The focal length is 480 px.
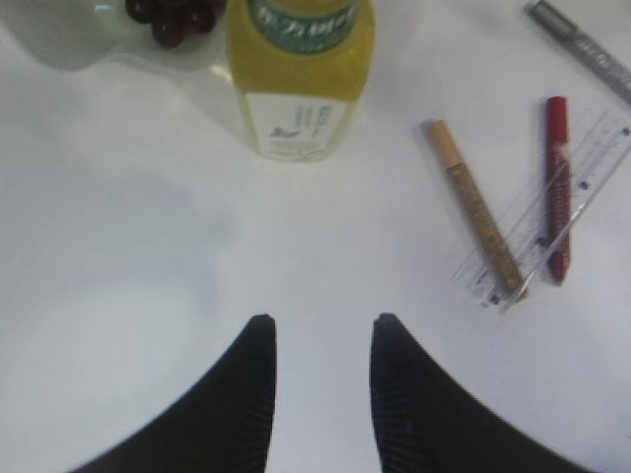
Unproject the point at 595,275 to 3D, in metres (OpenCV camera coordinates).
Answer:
(0.185, 0.036, 0.323)

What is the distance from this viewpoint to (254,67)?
19.3 cm

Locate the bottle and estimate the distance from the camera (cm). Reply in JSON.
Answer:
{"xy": [298, 74], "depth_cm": 18.8}

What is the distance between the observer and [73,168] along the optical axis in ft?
1.012

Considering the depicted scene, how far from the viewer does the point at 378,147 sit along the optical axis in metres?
0.323

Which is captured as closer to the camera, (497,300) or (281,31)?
(281,31)

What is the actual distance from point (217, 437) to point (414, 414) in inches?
1.20

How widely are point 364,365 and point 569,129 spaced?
210mm

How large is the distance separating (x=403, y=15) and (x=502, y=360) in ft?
0.783

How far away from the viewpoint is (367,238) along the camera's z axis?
316 millimetres

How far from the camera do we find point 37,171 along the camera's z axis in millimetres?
307

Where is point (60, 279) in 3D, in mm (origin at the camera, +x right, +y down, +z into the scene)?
(-157, 36, 302)

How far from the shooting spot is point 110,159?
31.1 cm

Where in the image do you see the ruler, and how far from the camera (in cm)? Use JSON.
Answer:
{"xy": [552, 232], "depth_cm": 31.6}

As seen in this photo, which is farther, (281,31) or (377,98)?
(377,98)

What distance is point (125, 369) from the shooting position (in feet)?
0.982

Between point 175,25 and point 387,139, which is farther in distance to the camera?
point 387,139

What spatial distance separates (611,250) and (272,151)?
0.233 m

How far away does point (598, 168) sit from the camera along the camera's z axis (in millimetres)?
330
